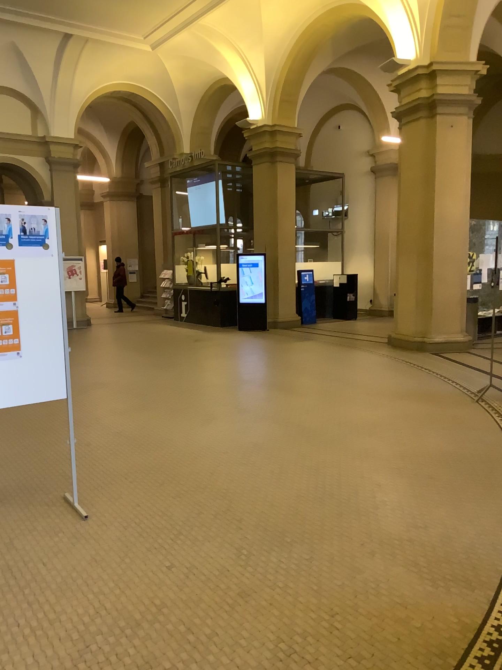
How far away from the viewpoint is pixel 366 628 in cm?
238

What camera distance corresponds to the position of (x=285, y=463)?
433cm

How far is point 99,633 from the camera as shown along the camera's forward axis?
2.37m

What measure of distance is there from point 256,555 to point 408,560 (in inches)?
31.4

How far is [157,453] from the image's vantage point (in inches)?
181

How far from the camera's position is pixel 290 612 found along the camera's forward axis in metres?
2.49

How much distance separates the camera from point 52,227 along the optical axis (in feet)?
11.2

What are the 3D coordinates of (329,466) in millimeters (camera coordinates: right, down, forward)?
(610, 1060, 4250)

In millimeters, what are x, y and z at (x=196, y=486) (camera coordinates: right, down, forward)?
(-380, 1123, 3908)

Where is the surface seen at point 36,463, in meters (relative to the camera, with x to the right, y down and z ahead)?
(-1.66, 1.05, 4.30)

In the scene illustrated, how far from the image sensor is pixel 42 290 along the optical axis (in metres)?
3.39

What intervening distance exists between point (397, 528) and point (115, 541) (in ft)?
5.36

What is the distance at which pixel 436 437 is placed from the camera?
4.82 m

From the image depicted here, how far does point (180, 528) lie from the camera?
329 centimetres

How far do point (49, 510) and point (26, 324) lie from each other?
3.93ft

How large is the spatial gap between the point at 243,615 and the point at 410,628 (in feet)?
2.38
